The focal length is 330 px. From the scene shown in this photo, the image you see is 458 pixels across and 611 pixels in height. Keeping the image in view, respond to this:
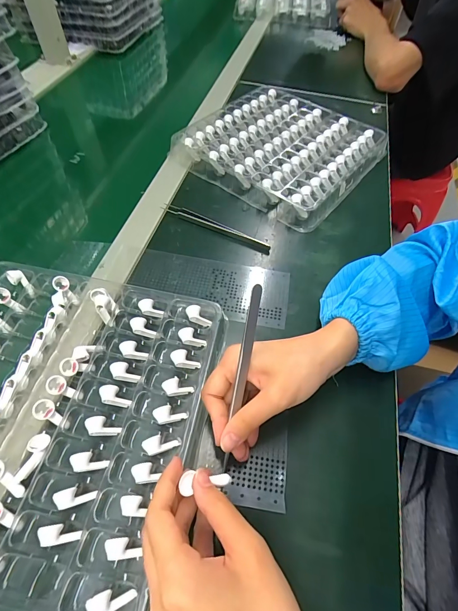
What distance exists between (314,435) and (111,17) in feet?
2.963

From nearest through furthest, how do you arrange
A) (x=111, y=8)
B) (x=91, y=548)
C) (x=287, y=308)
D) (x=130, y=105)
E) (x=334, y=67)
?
(x=91, y=548) < (x=287, y=308) < (x=111, y=8) < (x=334, y=67) < (x=130, y=105)

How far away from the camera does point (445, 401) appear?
34.0 cm

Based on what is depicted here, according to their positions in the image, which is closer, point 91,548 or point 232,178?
point 91,548

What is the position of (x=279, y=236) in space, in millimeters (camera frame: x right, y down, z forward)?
(66, -90, 425)

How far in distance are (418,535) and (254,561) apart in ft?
1.020

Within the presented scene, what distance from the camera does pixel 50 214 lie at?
628 millimetres

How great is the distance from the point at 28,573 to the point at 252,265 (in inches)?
13.04

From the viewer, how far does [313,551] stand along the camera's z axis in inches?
9.43

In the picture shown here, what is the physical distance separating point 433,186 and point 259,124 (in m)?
0.817

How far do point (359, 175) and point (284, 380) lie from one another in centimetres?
38.5

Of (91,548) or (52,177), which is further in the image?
(52,177)

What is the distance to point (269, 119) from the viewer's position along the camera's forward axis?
1.738 feet

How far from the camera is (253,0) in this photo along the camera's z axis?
84.7cm

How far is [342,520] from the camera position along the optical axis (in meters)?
0.252

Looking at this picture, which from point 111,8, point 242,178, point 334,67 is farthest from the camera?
point 334,67

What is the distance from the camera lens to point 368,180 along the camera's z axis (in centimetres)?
48.9

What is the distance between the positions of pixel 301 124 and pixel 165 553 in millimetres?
569

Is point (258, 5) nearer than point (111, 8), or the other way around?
point (111, 8)

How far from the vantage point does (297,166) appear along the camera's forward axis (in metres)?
0.474

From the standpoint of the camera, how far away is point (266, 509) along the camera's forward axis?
25.2 centimetres

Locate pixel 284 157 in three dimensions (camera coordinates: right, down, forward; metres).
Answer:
(0.080, -0.216, 0.475)

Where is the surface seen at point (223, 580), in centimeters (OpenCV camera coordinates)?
(-0.3, 14.1, 16.7)
